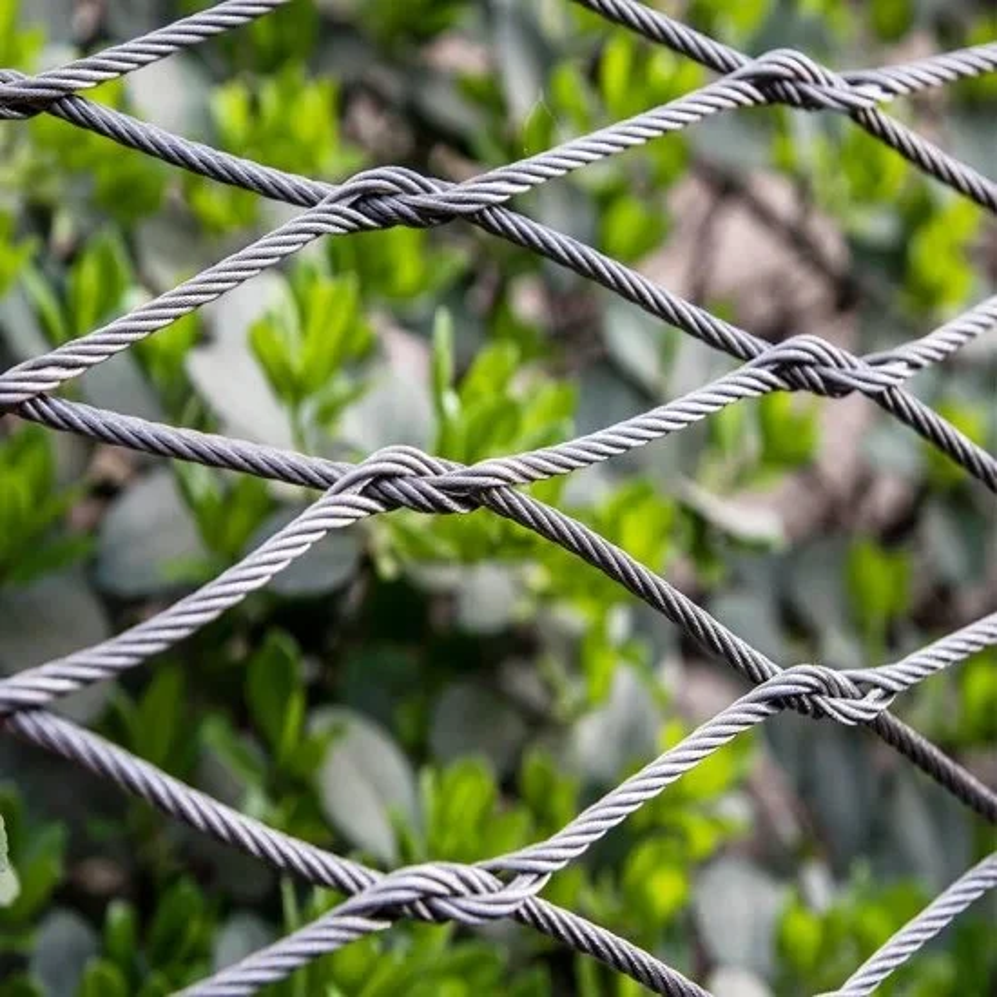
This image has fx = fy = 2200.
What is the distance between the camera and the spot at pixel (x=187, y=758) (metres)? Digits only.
0.517
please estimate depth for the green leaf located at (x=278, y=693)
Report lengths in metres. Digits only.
0.505
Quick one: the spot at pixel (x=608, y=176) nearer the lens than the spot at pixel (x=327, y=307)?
No.
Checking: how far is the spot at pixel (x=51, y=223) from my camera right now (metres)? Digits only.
0.574
